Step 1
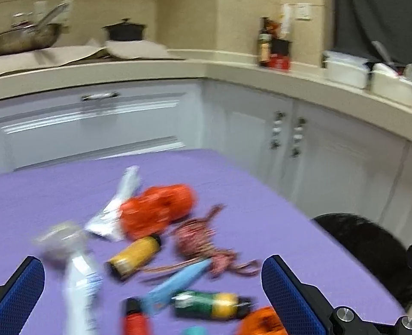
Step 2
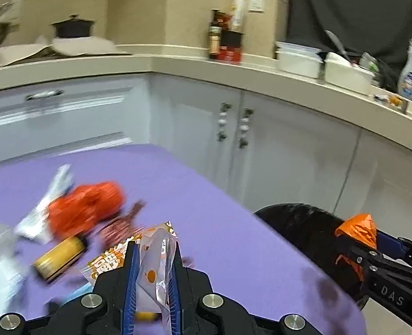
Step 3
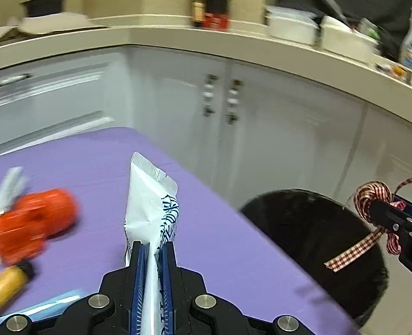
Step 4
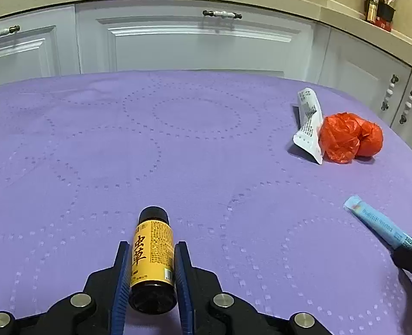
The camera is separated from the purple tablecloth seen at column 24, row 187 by 18 centimetres.
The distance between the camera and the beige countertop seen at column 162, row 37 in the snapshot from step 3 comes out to 71 centimetres.
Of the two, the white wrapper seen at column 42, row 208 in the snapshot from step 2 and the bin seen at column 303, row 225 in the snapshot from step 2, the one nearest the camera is the white wrapper.
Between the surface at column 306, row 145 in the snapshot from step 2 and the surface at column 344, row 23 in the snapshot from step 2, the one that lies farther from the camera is the surface at column 344, row 23 in the snapshot from step 2.
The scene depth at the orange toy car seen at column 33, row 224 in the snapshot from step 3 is 20 centimetres.
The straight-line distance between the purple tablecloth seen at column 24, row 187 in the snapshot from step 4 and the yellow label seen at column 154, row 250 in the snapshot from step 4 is 14 centimetres.
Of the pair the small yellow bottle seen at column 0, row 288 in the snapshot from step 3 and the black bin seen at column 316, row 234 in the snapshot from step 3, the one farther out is the black bin.
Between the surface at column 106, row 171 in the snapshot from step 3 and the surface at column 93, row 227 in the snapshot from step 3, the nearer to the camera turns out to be the surface at column 93, row 227 in the snapshot from step 3.
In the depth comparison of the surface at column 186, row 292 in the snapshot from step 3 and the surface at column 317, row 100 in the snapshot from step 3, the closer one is the surface at column 186, row 292 in the snapshot from step 3.
